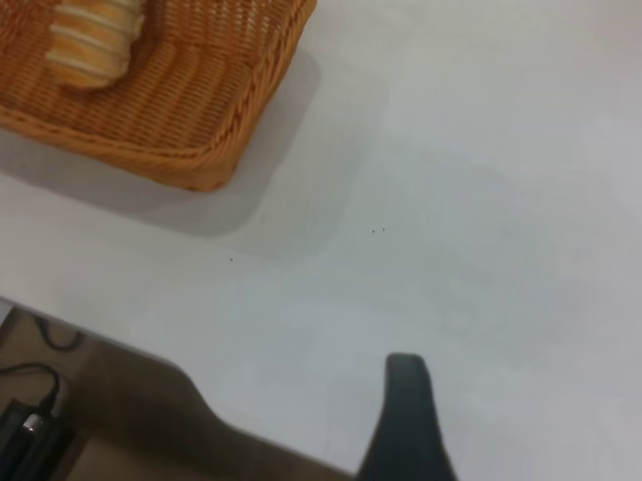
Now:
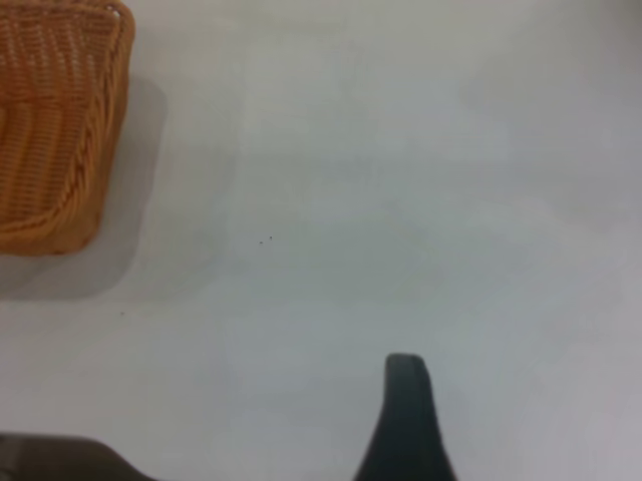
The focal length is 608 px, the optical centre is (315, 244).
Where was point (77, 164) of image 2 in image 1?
[236, 112]
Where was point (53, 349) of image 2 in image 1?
[164, 273]
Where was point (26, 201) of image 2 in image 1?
[175, 136]
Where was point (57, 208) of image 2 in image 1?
[209, 147]
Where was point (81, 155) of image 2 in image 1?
[241, 105]
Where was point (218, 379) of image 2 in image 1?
[302, 345]
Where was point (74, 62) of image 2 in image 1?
[250, 20]
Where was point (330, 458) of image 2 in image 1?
hidden
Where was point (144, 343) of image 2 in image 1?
[244, 292]
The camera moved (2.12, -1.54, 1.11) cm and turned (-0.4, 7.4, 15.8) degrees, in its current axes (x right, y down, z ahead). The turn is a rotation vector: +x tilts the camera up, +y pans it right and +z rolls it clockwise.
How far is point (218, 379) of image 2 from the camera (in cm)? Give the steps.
In image 1: (302, 345)
Lens distortion: small
With the camera's turn undone = (302, 345) rotated by (0.4, -7.4, -15.8) degrees = (252, 352)
Shift in x = 252 - 218 = 34 px
Pixels from centre = 252 - 315 = -63 px
Depth = (focal length * move right - pixels from centre * move ahead) / shift = (608 * 2.12 - (-63) * 1.11) / 34 = (1288.96 - (-69.93)) / 34 = 1358.89 / 34 = 40.0 cm
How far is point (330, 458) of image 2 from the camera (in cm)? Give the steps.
In image 1: hidden, so can't triangulate
Depth by eye: about 38.8 cm
